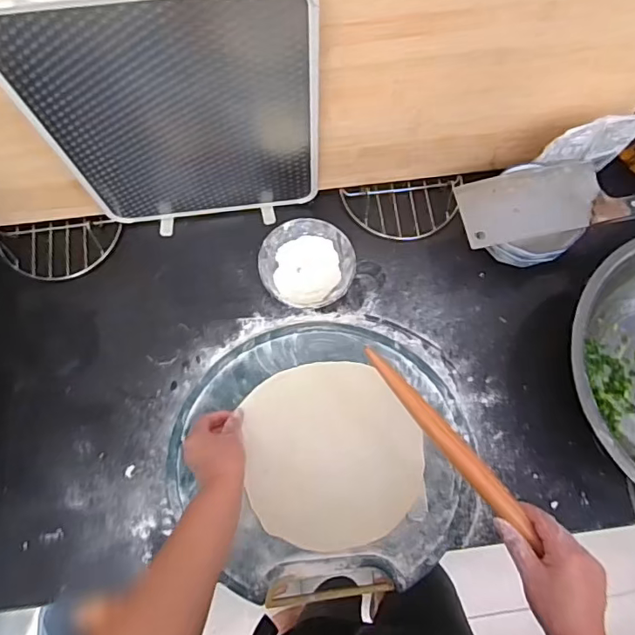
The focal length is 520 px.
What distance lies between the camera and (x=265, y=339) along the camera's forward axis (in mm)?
674

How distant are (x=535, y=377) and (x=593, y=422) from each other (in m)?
0.117

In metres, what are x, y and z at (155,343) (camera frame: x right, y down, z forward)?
(-0.213, 0.034, 0.679)

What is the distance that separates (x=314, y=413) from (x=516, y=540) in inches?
9.98

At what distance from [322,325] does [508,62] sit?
0.378 m

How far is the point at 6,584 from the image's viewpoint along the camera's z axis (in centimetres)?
61.4

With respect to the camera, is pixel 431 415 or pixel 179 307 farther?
pixel 179 307

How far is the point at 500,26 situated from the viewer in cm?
54.6

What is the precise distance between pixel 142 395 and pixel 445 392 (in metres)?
0.385

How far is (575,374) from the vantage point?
22.43 inches

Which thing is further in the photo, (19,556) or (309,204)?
(309,204)

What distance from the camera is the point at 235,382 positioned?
656 mm

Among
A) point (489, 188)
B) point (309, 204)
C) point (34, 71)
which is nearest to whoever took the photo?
point (34, 71)

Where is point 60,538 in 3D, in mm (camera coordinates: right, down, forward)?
(-303, 261, 609)

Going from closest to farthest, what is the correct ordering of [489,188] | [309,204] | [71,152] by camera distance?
[71,152], [489,188], [309,204]

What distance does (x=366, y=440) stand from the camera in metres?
0.625

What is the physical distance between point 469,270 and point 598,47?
0.973 ft

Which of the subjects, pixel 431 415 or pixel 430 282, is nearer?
pixel 431 415

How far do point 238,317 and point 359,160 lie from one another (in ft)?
0.866

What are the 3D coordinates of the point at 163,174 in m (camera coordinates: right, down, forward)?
(-0.201, -0.187, 0.674)

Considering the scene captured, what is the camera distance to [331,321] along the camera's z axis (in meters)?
0.694

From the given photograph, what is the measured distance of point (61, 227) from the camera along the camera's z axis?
2.393 feet

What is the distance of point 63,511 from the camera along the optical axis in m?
0.618
